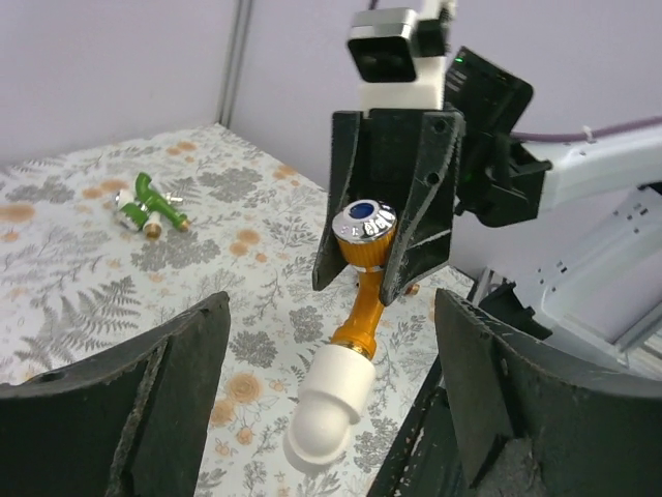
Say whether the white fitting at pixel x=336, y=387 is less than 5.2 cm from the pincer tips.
no
